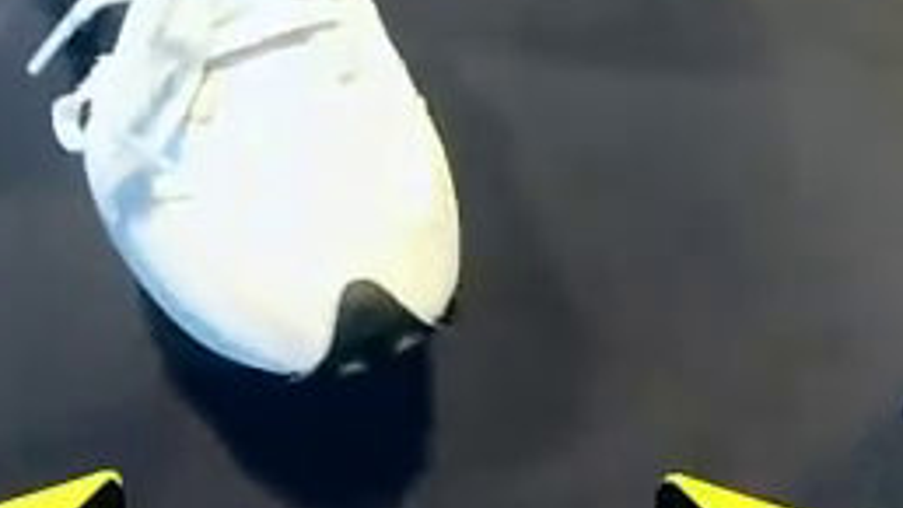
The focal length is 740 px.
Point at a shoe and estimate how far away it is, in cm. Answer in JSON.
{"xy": [264, 162], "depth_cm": 17.7}
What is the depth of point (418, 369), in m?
0.306
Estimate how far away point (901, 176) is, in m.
0.390
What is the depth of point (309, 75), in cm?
18.3
